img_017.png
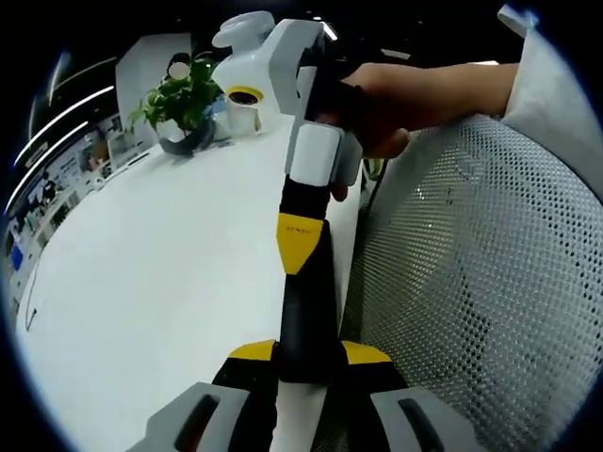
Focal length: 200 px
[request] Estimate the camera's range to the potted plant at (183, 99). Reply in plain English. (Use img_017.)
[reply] Maybe 0.375 m.
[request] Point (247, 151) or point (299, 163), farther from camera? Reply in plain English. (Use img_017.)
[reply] It would be point (247, 151).
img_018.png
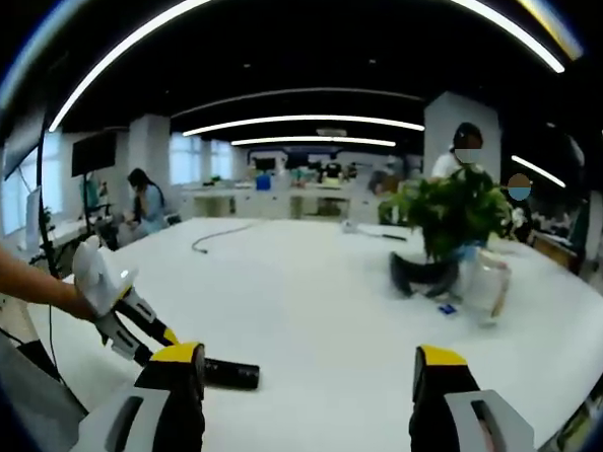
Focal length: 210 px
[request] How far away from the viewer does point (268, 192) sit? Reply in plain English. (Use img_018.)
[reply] That's 2.794 m.
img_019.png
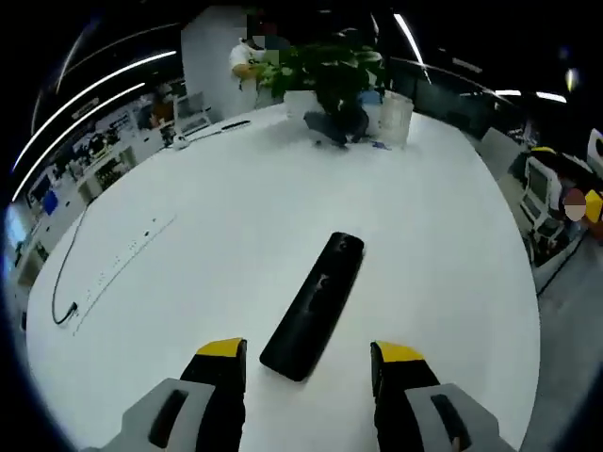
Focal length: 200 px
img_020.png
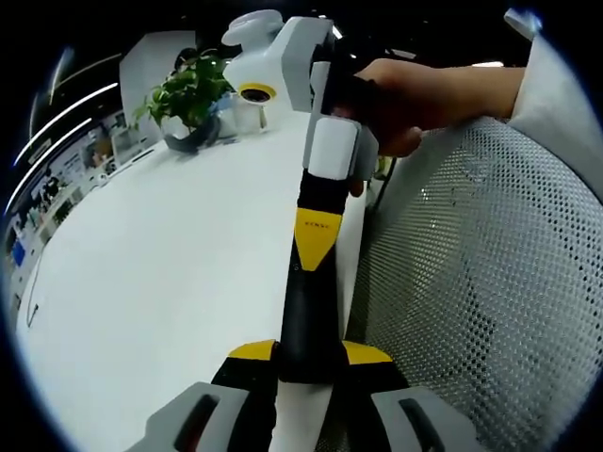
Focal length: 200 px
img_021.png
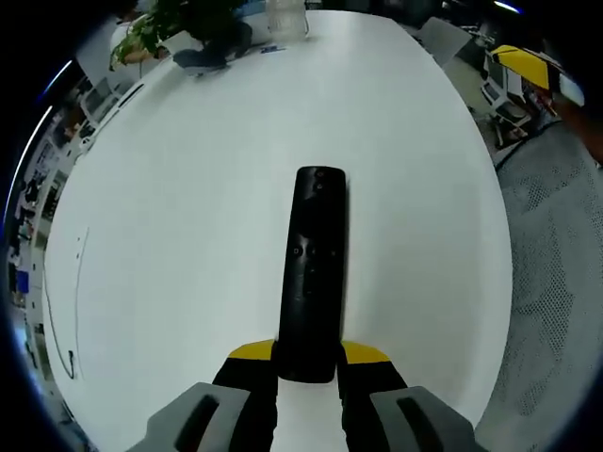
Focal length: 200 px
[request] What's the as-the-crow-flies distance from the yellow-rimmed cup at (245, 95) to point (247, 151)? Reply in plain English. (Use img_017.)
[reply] Estimated: 0.341 m.
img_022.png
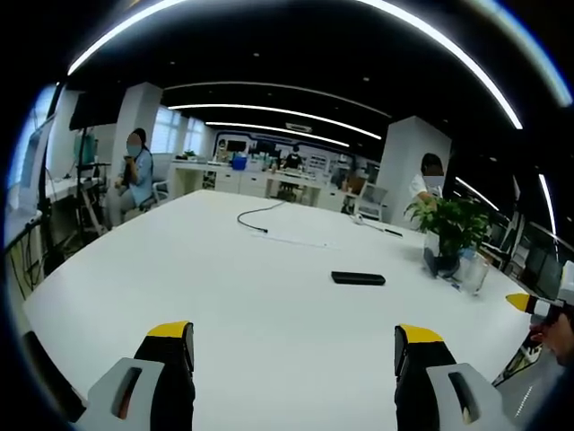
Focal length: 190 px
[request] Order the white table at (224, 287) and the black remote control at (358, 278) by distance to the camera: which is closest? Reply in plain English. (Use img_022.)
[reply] It's the white table.
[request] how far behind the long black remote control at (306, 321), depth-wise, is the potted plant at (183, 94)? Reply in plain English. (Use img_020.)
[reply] My estimate is 0.259 m.
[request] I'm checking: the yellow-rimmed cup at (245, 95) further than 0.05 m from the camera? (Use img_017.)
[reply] yes
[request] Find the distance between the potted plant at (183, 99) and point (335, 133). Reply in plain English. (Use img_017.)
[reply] Somewhere around 0.602 m.
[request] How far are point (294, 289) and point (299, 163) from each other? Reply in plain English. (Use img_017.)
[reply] Estimated: 0.076 m.
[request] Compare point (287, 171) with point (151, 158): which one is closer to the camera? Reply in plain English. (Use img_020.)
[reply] Pretty sure it's point (287, 171).
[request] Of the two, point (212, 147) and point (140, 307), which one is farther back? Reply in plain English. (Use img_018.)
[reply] Point (212, 147) is the more distant one.
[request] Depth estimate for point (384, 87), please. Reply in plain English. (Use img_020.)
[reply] About 0.086 m.
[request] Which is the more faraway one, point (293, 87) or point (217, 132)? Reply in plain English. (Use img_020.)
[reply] I think point (217, 132).
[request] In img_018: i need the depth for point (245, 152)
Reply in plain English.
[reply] I'd say 4.681 m.
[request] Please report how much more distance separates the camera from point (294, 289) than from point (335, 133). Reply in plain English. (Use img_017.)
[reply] My estimate is 0.040 m.
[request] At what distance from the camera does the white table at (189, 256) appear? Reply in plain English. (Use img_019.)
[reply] I'd say 0.214 m.
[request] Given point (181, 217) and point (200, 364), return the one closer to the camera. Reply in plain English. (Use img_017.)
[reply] Pretty sure it's point (200, 364).
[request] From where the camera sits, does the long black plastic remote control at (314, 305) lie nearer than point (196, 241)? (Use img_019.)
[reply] yes
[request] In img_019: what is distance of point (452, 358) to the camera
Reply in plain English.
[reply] Approximately 0.128 m.
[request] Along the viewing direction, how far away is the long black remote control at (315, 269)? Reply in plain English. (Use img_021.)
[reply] Close to 0.117 m.
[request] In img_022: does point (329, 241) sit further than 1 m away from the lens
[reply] no
